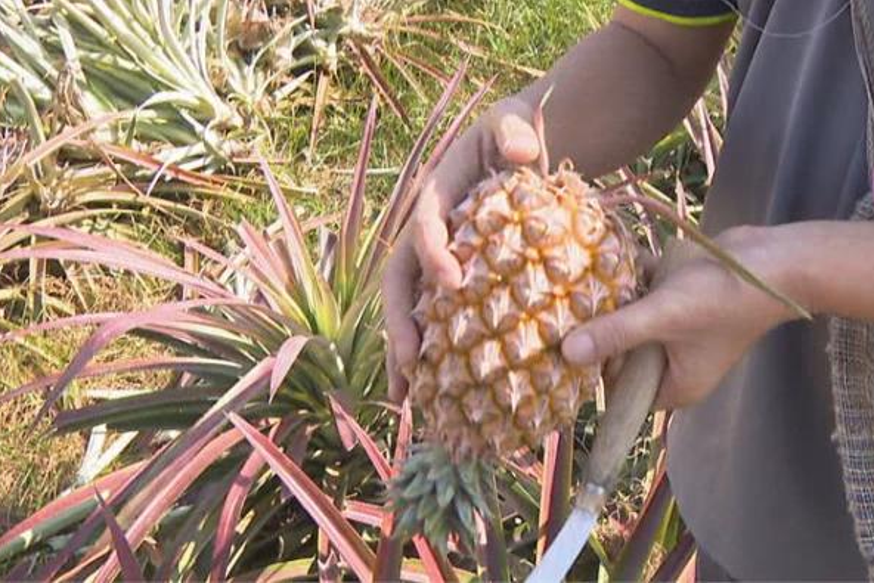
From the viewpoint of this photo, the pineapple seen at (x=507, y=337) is 1.09 metres away.
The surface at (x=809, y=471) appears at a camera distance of 1.21 metres.
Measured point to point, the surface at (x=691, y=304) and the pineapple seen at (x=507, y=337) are 0.11 metres apart.
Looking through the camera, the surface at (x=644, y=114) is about 1.31 metres away.
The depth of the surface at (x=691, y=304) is 1.07 metres.
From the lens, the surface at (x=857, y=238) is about 1.07 metres away.
